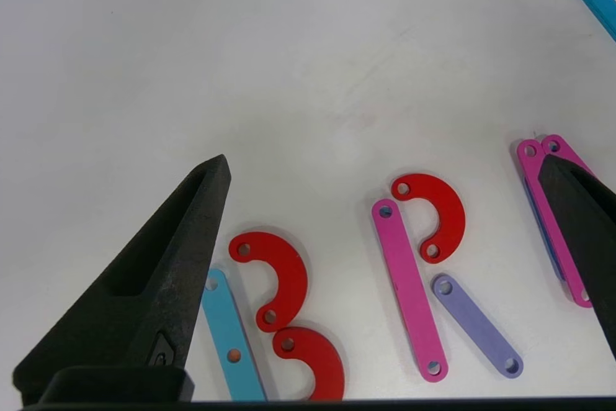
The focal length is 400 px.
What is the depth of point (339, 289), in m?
0.29
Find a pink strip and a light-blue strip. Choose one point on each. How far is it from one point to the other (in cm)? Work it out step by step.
Pink strip: at (392, 233), depth ~ 29.0 cm
Light-blue strip: at (226, 329), depth ~ 26.8 cm
Difference across the image ~ 12.9 cm
Depth difference = 29.0 - 26.8 = 2.2 cm
Distance = sqrt(difference across the image**2 + depth difference**2) = sqrt(12.9**2 + 2.2**2) = 13.1 cm
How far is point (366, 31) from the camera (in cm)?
33.0
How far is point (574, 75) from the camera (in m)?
0.33
